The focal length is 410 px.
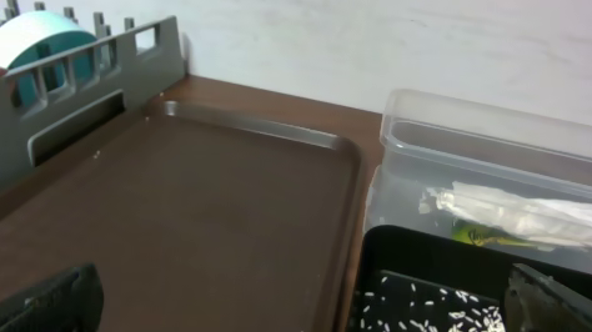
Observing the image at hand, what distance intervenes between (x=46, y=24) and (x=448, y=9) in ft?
1.547

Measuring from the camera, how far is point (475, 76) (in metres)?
0.547

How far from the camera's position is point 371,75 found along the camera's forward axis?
1.922 ft

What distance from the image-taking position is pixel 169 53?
59.7cm

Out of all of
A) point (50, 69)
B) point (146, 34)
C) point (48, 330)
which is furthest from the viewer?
point (146, 34)

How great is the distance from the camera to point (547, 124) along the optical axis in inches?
16.53

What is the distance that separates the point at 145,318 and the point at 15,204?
0.182 metres

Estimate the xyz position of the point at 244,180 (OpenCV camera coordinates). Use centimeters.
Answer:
(-5.4, 1.5, 42.5)

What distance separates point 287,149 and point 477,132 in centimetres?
21.1

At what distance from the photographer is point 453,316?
0.305 meters

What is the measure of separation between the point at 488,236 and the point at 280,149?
247mm

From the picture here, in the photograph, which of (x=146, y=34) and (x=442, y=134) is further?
(x=146, y=34)

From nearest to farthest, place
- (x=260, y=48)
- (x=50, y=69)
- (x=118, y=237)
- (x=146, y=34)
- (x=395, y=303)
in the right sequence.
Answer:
1. (x=395, y=303)
2. (x=118, y=237)
3. (x=50, y=69)
4. (x=146, y=34)
5. (x=260, y=48)

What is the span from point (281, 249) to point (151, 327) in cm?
11.7

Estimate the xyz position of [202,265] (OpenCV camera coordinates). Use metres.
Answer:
(-0.073, 0.078, 0.322)

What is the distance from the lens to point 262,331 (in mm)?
279

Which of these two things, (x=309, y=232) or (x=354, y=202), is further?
(x=354, y=202)

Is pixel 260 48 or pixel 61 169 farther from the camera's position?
pixel 260 48

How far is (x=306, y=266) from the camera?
33.2cm

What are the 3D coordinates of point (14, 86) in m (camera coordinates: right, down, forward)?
(-0.258, -0.073, 0.365)

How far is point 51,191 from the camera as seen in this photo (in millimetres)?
378

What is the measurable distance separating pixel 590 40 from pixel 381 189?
1.212 feet

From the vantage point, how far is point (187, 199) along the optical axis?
15.35 inches
